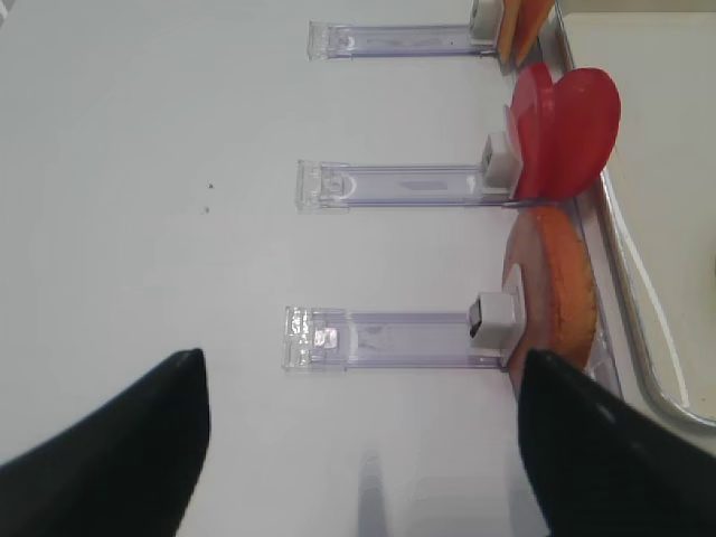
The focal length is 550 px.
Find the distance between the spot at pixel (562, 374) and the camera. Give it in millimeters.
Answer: 101 mm or so.
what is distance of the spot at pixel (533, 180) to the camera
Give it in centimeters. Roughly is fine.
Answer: The camera is 33 cm from the spot at pixel (533, 180).
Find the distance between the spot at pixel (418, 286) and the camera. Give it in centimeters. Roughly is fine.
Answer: The depth is 34 cm.
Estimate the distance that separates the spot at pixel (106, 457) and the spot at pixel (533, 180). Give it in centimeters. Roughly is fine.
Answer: They're about 29 cm apart.
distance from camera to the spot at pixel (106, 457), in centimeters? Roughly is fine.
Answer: It's 8 cm away.
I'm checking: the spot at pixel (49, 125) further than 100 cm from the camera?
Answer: no
